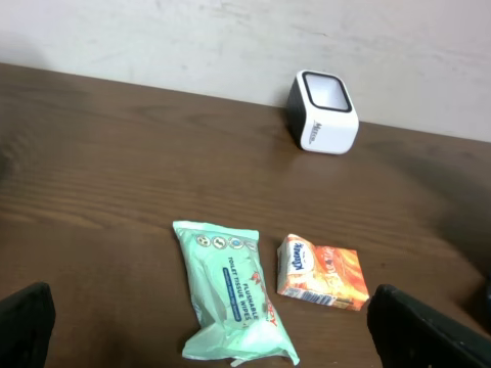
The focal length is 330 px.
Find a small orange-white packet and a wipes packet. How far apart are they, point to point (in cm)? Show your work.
Small orange-white packet: at (319, 275), depth ≈ 27.9 cm
Wipes packet: at (241, 333), depth ≈ 23.0 cm
Offset in the image plane ≈ 7.5 cm
Depth offset = 27.9 - 23.0 = 4.9 cm
Distance = sqrt(offset in the image plane^2 + depth offset^2) = sqrt(7.5^2 + 4.9^2) = 9.0 cm
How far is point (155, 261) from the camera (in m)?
0.30
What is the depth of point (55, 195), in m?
0.33
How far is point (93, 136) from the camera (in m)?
0.43
